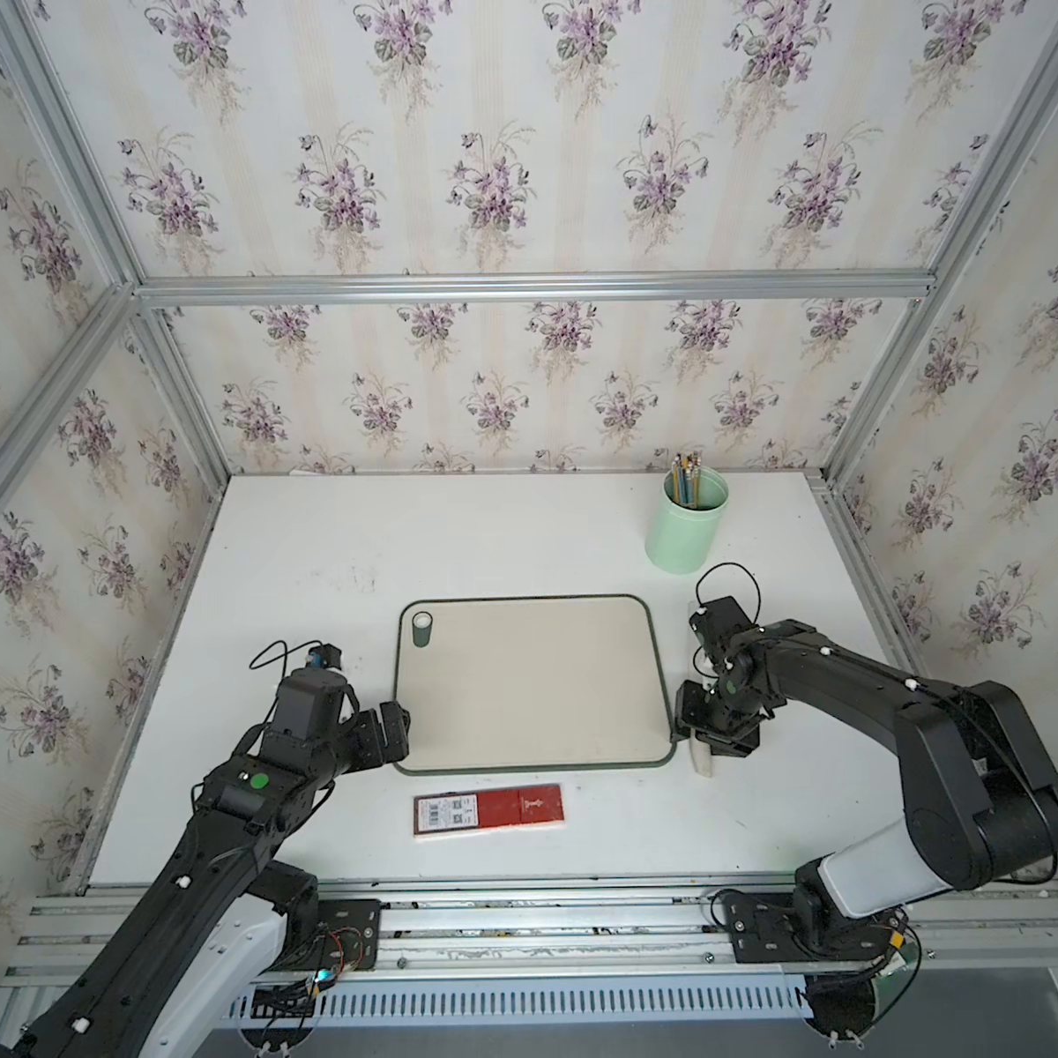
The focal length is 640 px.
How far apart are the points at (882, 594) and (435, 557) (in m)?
0.778
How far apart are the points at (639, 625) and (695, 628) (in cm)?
21.4
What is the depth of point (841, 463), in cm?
123.5
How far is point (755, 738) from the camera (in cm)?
80.4
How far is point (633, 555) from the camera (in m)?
1.113
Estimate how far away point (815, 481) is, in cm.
126.1
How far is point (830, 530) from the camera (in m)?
1.159
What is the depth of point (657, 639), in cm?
100.2
